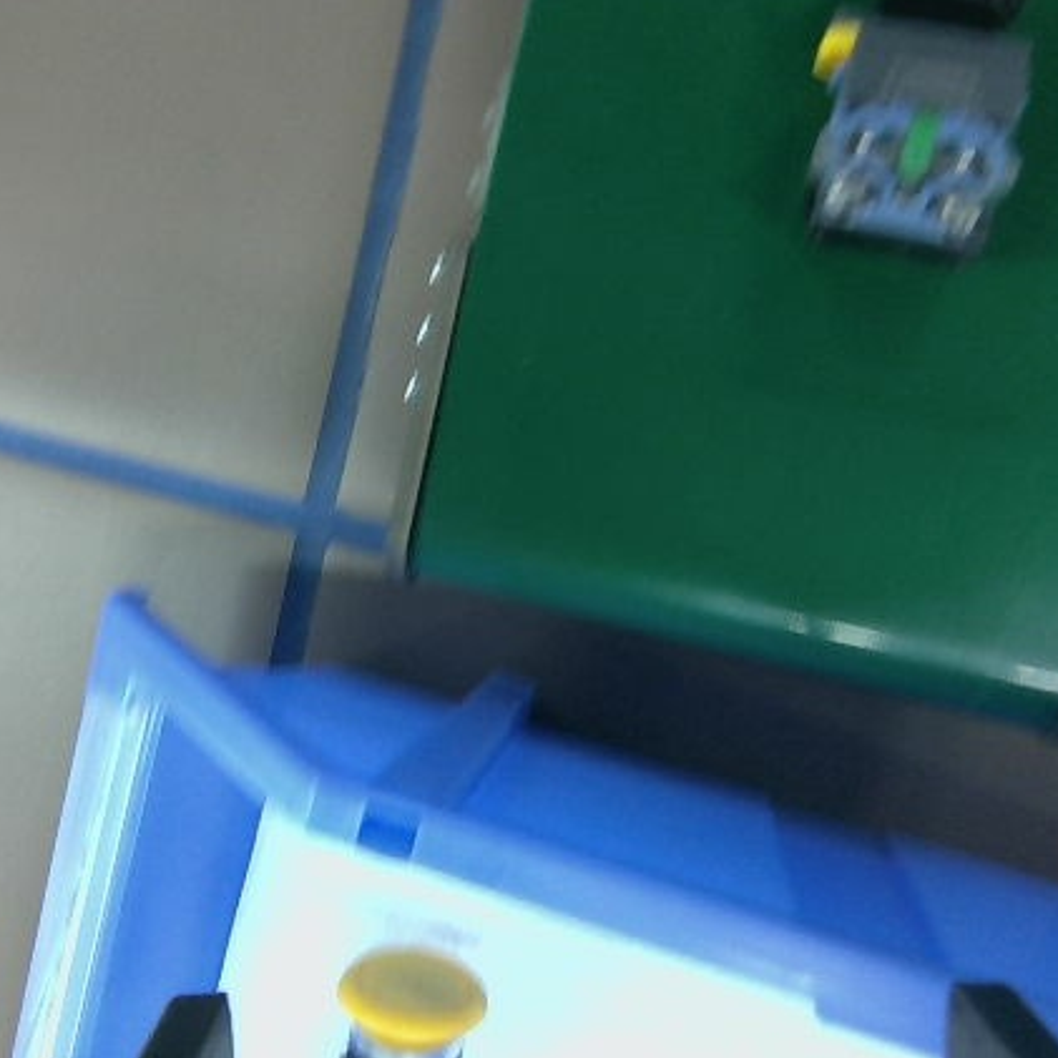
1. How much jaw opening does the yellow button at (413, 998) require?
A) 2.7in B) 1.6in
B
